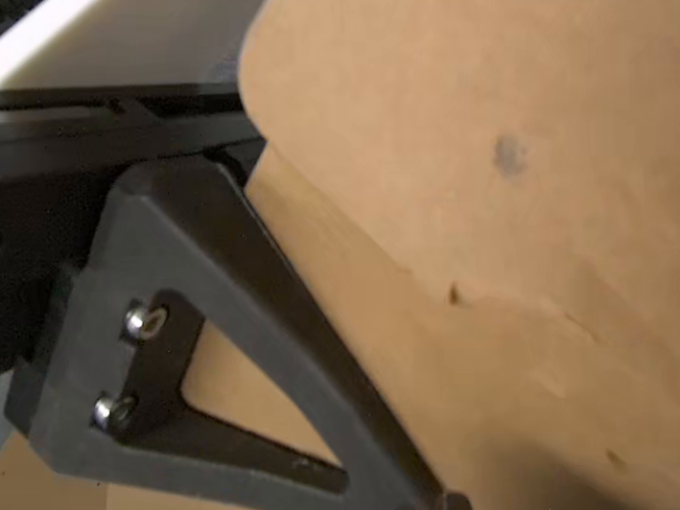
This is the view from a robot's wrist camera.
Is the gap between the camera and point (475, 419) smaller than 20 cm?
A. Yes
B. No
A. Yes
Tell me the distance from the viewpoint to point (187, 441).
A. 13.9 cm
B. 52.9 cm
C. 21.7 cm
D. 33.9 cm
A. 13.9 cm
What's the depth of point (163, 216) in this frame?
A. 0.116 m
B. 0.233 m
A. 0.116 m
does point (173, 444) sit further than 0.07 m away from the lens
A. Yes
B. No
A. Yes
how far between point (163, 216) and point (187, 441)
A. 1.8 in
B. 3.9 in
A. 1.8 in
